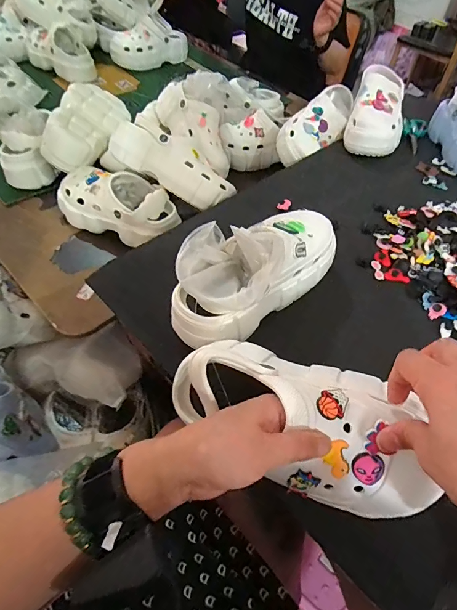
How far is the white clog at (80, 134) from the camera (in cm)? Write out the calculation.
Edges: (109, 92), (50, 164)
Physical size ≈ 20.0 cm
Size in pixels = √((109 - 50)² + (164 - 92)²) = 93 px
Focal length ≈ 360 px
Depth = focal length × physical size / size in pixels = 360 × 20.0 / 93 = 77.4 cm
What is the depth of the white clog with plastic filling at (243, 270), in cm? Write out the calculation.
Edges: (175, 261), (333, 261)
Physical size ≈ 20.0 cm
Size in pixels = 333 - 175 = 158 px
Depth = focal length × physical size / size in pixels = 360 × 20.0 / 158 = 45.6 cm
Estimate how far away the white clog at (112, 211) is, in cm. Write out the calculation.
Edges: (60, 182), (179, 224)
Physical size ≈ 24.0 cm
Size in pixels = √((179 - 60)² + (224 - 182)²) = 126 px
Depth = focal length × physical size / size in pixels = 360 × 24.0 / 126 = 68.6 cm
